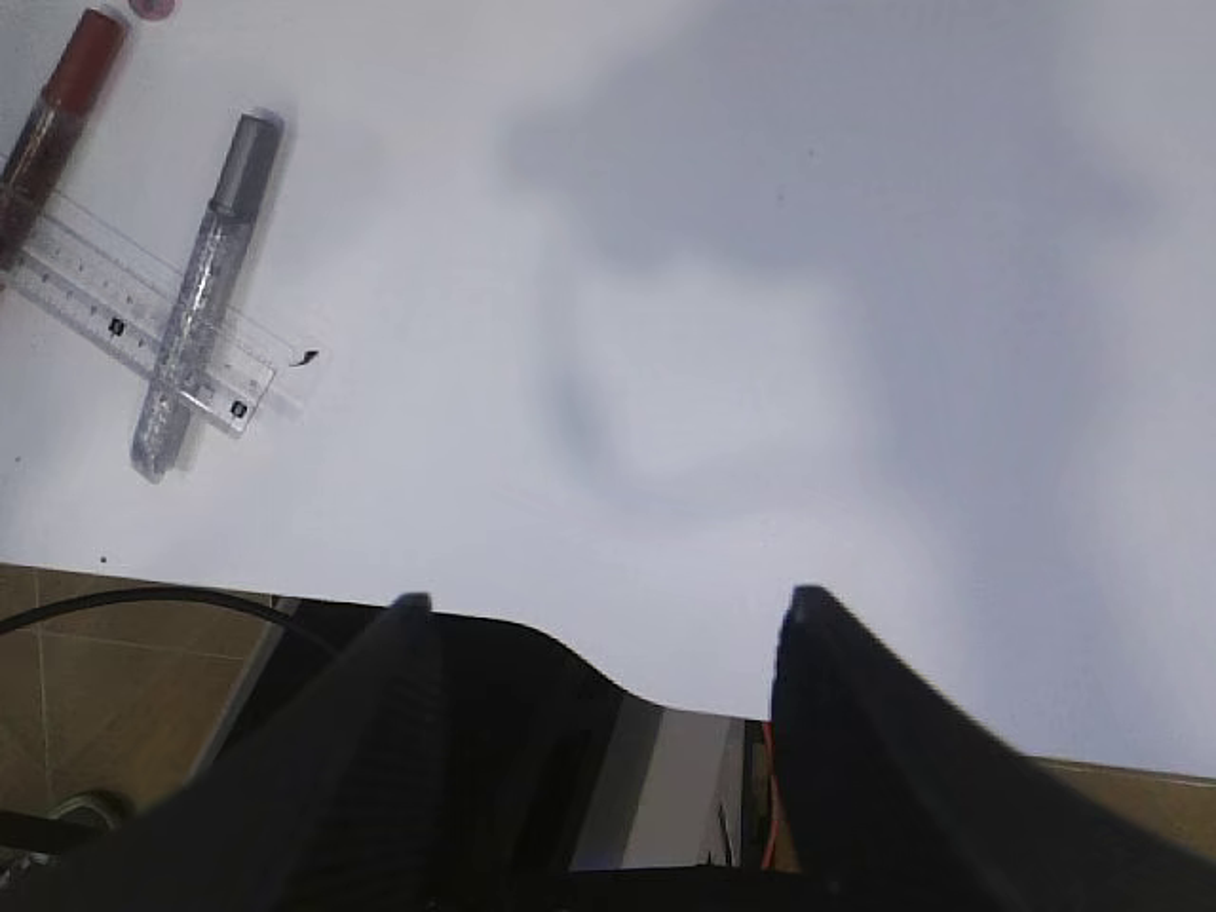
Please tell me the depth of the ruler as seen from the camera.
a) 32 centimetres
b) 21 centimetres
Answer: a)
What is the longest dimension of the glue pen at x=230, y=217?
a) 13 centimetres
b) 36 centimetres
c) 18 centimetres
d) 26 centimetres
Answer: a)
What's the as-the-crow-flies distance from the ruler at x=78, y=266 to the glue pen at x=230, y=217?
a) 6 centimetres
b) 14 centimetres
Answer: a)
